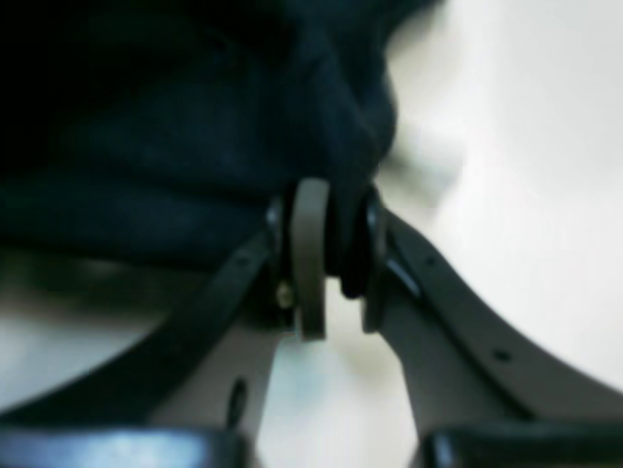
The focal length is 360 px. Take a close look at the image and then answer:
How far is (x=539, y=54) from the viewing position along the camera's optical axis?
0.560 ft

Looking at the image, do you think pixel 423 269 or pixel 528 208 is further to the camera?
pixel 528 208

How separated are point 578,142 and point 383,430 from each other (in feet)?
0.52

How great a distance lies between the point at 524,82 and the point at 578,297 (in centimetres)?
10.5

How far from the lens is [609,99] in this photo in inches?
6.54

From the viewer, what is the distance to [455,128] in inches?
6.30

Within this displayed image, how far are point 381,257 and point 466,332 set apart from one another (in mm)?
33

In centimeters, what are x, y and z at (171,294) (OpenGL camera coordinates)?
(-5.3, -2.3, -14.0)

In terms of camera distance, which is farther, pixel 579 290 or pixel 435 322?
pixel 579 290

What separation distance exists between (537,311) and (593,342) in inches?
1.07

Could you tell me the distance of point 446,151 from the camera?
0.16 metres

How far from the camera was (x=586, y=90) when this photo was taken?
16.7cm

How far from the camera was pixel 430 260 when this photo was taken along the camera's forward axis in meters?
0.08

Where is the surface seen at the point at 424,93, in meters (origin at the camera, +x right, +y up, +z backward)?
(0.053, 0.066, -0.164)

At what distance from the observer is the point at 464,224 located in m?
0.15

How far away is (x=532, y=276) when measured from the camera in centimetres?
14.6
